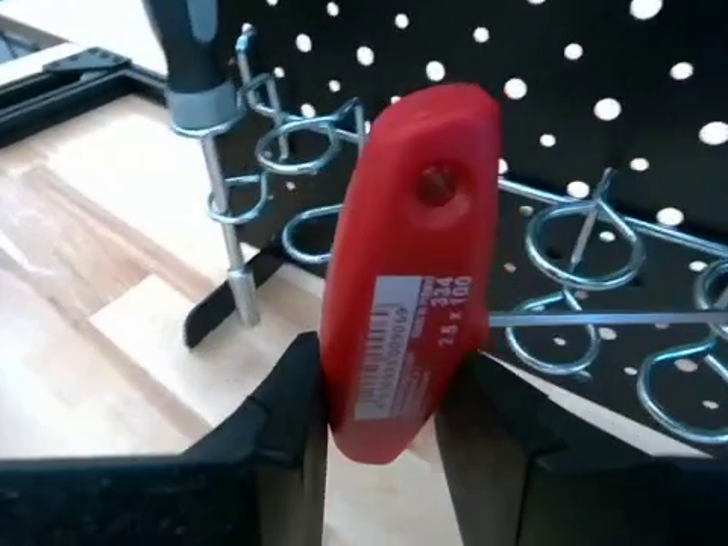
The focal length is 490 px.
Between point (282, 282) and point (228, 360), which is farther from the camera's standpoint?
point (282, 282)

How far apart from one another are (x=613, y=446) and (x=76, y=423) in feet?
0.744

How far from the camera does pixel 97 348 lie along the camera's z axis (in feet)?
0.808

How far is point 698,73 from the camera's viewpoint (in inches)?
4.69

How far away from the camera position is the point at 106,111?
1.446 ft

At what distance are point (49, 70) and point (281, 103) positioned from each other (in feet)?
1.258

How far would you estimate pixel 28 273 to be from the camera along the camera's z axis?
0.286m

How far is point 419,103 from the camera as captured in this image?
67mm

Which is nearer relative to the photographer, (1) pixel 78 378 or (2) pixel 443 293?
(2) pixel 443 293

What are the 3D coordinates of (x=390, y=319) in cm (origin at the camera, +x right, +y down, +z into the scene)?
(0.4, 0.7, 7.9)

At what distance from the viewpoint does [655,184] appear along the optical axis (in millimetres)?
139

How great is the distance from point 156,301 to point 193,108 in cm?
15.0

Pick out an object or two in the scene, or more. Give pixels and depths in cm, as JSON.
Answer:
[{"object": "grey-collared screwdriver", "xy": [205, 91], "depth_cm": 15.0}, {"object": "red handle", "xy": [370, 402], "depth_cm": 9.0}]

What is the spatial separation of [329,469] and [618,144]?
157 millimetres

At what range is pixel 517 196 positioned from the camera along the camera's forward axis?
163 mm

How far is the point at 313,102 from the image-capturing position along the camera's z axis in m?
0.182

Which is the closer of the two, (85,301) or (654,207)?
(654,207)

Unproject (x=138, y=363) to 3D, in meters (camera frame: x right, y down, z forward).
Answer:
(-0.113, 0.045, 0.239)
